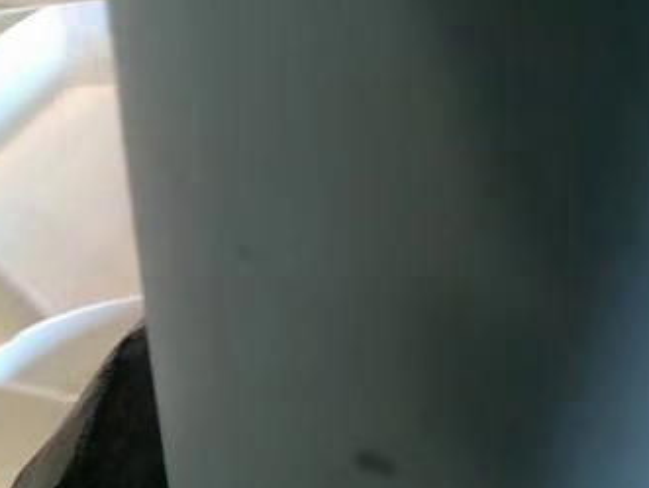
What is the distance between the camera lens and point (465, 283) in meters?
0.048

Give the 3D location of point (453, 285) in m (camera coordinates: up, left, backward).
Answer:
(-0.003, -0.008, -0.048)

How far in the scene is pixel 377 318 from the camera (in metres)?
0.050

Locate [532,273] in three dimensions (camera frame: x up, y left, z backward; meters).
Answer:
(-0.002, -0.012, -0.047)

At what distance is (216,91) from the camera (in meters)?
0.049

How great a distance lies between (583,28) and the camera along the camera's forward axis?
0.040 metres

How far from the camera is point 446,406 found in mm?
52

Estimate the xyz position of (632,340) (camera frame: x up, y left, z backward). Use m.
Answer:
(-0.006, -0.019, -0.049)

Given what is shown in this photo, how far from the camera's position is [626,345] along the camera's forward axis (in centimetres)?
4.9

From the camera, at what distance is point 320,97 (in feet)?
0.148

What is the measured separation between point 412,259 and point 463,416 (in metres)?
0.012

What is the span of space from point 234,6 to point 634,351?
0.032m

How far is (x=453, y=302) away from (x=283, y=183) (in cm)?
1.3

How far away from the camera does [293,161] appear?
0.048 meters

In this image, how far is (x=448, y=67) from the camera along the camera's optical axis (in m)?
0.042

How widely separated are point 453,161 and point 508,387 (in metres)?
0.016
